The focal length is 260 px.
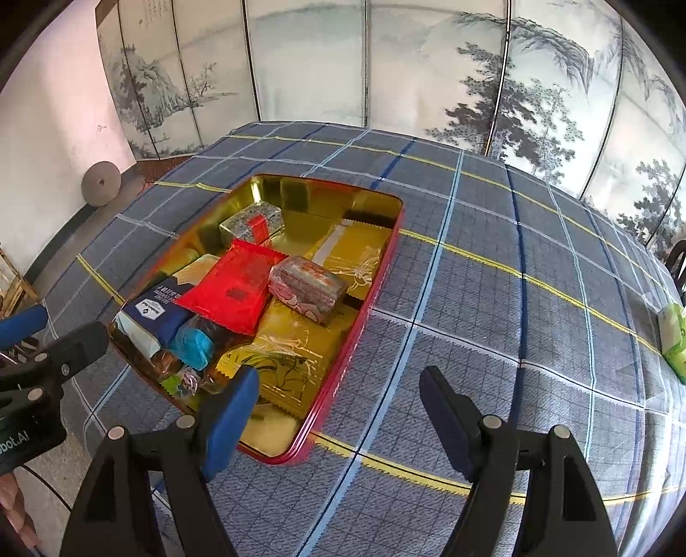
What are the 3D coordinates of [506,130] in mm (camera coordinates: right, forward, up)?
(602, 655, 590)

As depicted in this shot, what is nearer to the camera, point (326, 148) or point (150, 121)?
point (326, 148)

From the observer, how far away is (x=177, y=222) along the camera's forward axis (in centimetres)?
30.8

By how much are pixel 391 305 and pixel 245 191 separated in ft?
0.65

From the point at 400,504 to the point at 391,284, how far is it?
0.18 metres

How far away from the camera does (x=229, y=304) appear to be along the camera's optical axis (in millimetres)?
168

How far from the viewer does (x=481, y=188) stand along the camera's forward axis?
34.8cm

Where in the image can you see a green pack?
(673, 339)

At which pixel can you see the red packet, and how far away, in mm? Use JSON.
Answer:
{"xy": [236, 291], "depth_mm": 177}

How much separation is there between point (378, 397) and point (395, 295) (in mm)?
91

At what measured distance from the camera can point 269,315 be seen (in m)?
0.17

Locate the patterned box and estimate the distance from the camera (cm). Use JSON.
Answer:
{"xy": [309, 287], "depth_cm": 17.2}

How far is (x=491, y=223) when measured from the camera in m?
0.29

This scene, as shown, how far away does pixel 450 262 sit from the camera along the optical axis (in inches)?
9.80

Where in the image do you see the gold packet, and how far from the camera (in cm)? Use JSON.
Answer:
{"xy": [292, 356], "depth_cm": 15.8}

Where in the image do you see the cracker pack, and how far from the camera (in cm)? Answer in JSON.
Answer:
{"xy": [154, 313], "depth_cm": 16.2}

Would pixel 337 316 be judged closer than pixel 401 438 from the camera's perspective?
No

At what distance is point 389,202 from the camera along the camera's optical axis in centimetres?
23.7

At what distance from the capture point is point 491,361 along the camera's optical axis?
0.18 meters

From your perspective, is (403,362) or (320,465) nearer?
(320,465)

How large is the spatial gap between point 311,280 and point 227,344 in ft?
0.23

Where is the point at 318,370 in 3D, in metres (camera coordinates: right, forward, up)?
(-0.012, 0.158, -0.046)
